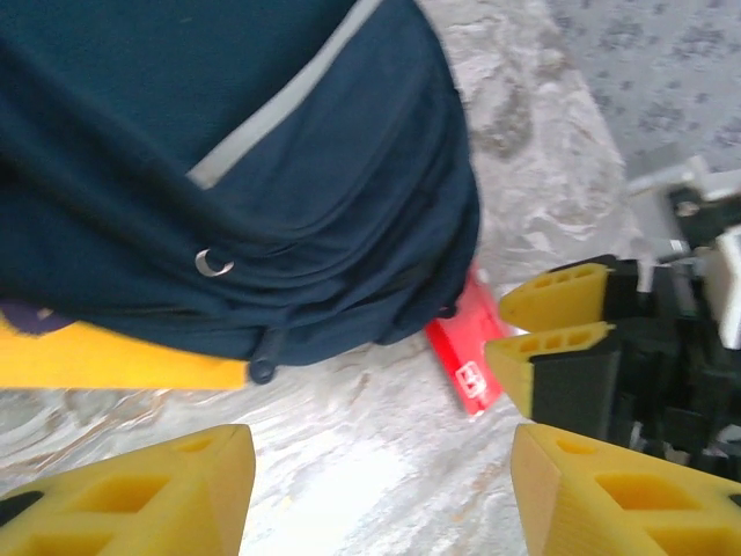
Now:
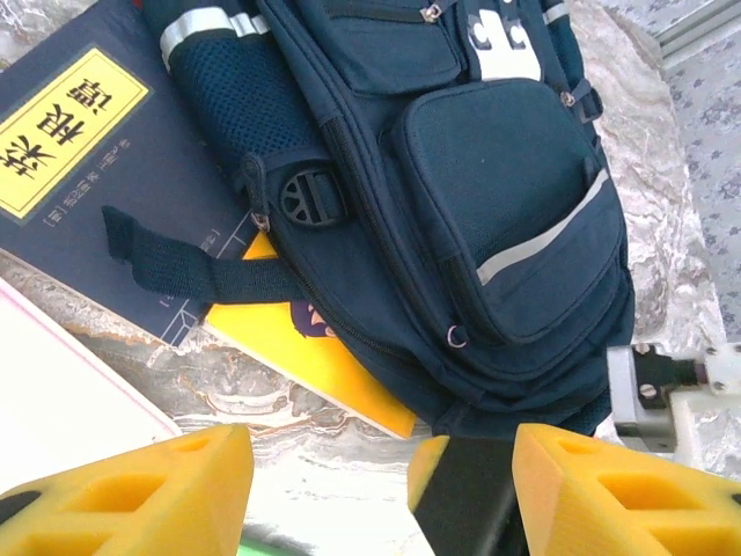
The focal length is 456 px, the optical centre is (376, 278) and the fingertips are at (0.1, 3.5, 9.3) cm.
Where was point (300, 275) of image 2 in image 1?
out of view
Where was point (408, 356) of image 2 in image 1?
[171, 306]
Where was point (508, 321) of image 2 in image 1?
[278, 216]
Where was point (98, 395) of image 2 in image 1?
out of view
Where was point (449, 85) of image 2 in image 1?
out of view
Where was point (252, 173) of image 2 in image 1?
out of view
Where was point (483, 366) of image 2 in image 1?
[271, 281]
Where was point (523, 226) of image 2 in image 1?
[261, 90]
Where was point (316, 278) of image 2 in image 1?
out of view
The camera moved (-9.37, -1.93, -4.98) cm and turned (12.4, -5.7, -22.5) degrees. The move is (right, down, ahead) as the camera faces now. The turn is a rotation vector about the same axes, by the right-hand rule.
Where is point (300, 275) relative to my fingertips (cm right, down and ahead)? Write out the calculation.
Match in image 1: out of view, so can't triangulate
Estimated depth ~ 24.2 cm
Right of the camera = (x - centre x) * depth / focal length = (300 - 376) * 24.2 / 456 = -4.0 cm
Down from the camera = (y - centre y) * depth / focal length = (275 - 278) * 24.2 / 456 = -0.2 cm
From the fingertips = (right, down, depth) - fingertips = (-4.0, -0.2, 24.2) - (0.1, 3.5, 9.3) = (-4.1, -3.7, 14.9) cm
Would closing now pinch that exact spot? no
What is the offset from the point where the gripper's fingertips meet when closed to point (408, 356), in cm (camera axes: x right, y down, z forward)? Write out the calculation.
Match in image 1: (171, 306)
Lens distortion: small
Corrected for the turn = (171, 306) rotated by (-12.4, 5.7, 22.5) degrees = (205, 331)
Shift in x = 205 - 408 = -203 px
Pixels from centre = 205 - 376 = -171 px
Depth = (focal length * move right - pixels from centre * move ahead) / shift = (456 * (-9.37) - (-171) * (-4.98)) / (-203) = (-4272.72 - 851.58) / (-203) = -5124.3 / (-203) = 25.2 cm
Right of the camera = (x - centre x) * depth / focal length = (408 - 376) * 25.2 / 456 = 1.8 cm
Down from the camera = (y - centre y) * depth / focal length = (356 - 278) * 25.2 / 456 = 4.3 cm
From the fingertips = (right, down, depth) - fingertips = (1.8, 4.3, 25.2) - (0.1, 3.5, 9.3) = (1.7, 0.8, 15.9) cm
Would closing now pinch that exact spot? no
